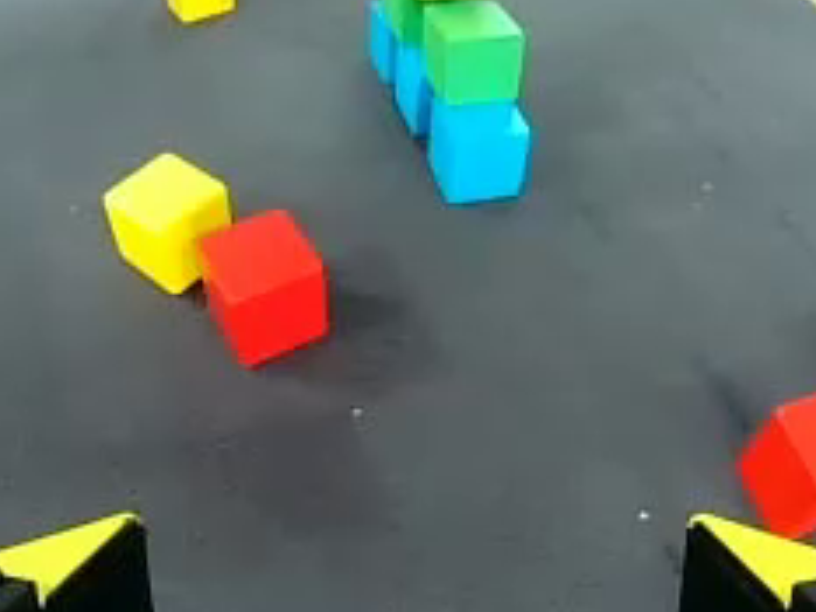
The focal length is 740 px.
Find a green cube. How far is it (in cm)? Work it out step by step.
Pixel: (471, 47)
Endpoints: (425, 50), (523, 50)
Size in the image = 523 - 425 = 98 px
True size ~ 3.5 cm
Distance from the camera = focal length * true size / size in the image = 740 * 3.5 / 98 = 26.4 cm
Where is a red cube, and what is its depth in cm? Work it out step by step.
Pixel: (260, 267)
Endpoints: (239, 225), (293, 347)
Size in the image = sqrt((293 - 239)**2 + (347 - 225)**2) = 133 px
True size ~ 3.9 cm
Distance from the camera = focal length * true size / size in the image = 740 * 3.9 / 133 = 21.7 cm
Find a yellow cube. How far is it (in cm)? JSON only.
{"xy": [166, 204], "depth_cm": 22.2}
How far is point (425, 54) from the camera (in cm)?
26.7
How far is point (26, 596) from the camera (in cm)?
6.8
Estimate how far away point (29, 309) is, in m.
0.23
